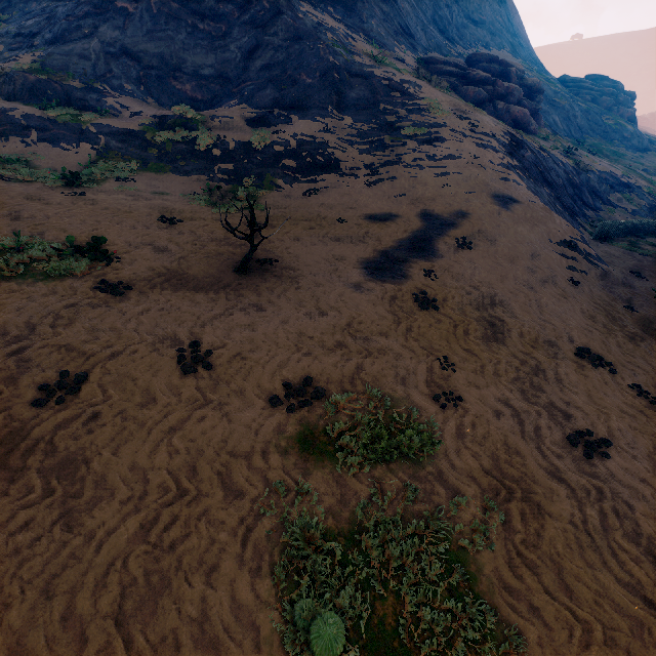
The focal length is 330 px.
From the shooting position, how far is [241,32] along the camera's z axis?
20797 millimetres

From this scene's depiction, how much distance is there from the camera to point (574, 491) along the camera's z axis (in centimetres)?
457

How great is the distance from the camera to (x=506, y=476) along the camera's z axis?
4.62 metres

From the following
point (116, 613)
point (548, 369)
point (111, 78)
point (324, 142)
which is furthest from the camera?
point (111, 78)

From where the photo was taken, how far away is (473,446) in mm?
4938

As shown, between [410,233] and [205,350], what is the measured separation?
28.6 ft

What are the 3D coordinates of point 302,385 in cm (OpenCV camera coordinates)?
(-42, 97, 547)

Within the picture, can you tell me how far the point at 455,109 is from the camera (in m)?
19.6

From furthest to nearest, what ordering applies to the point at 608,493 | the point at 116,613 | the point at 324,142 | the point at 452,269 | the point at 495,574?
the point at 324,142, the point at 452,269, the point at 608,493, the point at 495,574, the point at 116,613

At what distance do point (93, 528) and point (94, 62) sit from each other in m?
26.2

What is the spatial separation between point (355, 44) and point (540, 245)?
69.1ft

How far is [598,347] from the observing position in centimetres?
799

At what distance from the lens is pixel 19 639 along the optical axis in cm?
266

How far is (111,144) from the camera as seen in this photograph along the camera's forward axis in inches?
620

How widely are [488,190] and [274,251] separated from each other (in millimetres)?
10378

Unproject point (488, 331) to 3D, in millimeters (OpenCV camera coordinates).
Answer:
(3802, 85, 7773)

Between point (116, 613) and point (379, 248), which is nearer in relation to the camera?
point (116, 613)

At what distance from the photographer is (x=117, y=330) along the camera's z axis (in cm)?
603

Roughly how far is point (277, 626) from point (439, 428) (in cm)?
330

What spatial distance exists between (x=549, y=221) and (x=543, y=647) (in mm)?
14611

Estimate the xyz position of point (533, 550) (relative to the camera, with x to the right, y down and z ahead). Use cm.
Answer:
(239, 259, 381)

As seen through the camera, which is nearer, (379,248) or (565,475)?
(565,475)

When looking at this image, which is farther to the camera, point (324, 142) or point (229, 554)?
point (324, 142)
